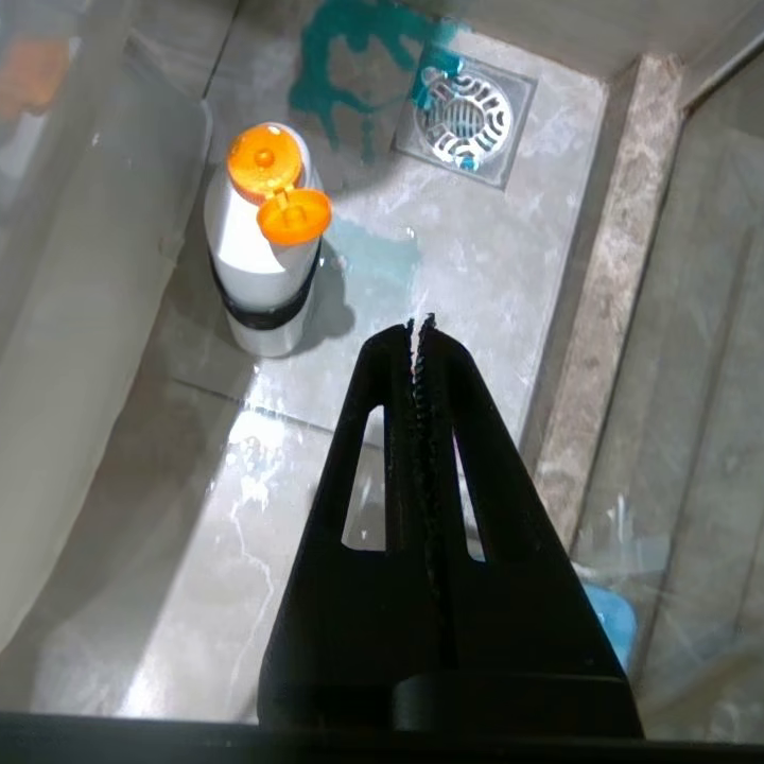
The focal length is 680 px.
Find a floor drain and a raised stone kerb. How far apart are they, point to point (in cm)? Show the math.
Floor drain: pixel (466, 121), depth ≈ 58.7 cm
Raised stone kerb: pixel (601, 288), depth ≈ 52.7 cm
Offset in the image plane ≈ 17.9 cm
Depth offset = 58.7 - 52.7 = 6.0 cm
Straight-line distance = √(offset in the image plane² + depth offset²) = √(17.9² + 6.0²) = 18.9 cm
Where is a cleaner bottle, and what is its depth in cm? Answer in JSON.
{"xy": [260, 261], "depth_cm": 31.7}
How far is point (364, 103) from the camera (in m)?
0.579
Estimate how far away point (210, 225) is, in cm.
32.2
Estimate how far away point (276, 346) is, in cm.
49.8
